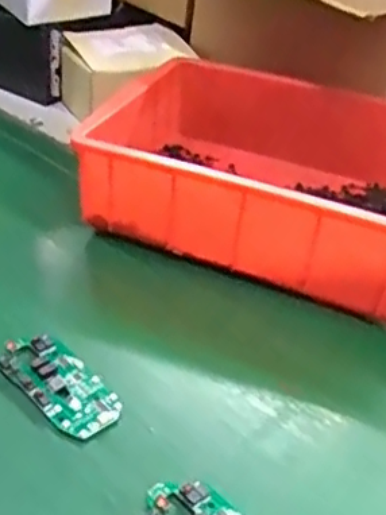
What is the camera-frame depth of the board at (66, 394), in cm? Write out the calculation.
Edge pixels: (9, 340), (101, 432)
Real span across the view: about 8.5 cm
Span in the image = sqrt((101 - 9)^2 + (432 - 340)^2) = 130 px
Focal length: about 760 px
Distance from the camera = focal length * real span / span in the image = 760 * 8.5 / 130 = 49.7 cm
